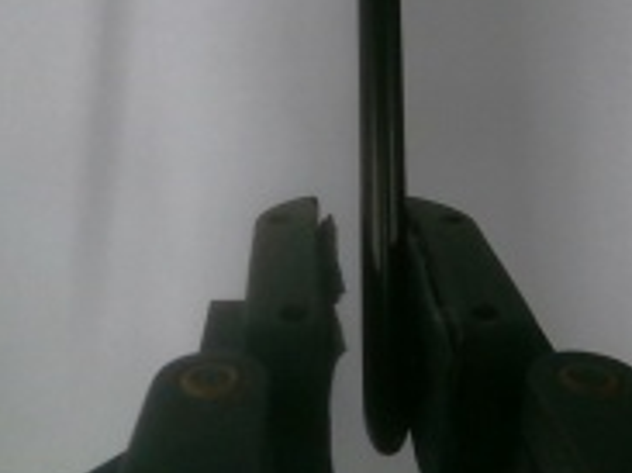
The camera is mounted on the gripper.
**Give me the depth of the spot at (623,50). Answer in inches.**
7.1 in

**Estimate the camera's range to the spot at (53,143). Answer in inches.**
6.1 in

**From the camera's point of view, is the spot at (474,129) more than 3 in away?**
yes

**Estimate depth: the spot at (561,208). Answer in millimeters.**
176 mm

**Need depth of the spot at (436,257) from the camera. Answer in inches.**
3.7 in

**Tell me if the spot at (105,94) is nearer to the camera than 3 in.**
no

